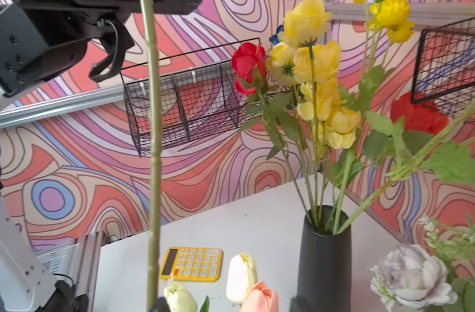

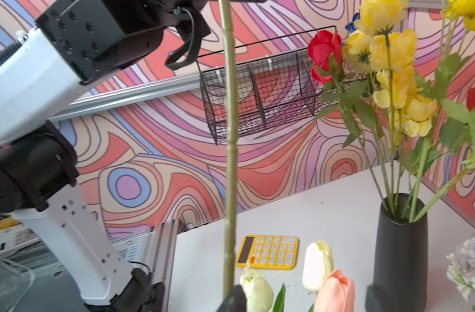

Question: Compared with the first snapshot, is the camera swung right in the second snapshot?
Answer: no

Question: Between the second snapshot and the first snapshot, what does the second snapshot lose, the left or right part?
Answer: right

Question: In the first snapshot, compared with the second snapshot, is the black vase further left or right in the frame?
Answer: left

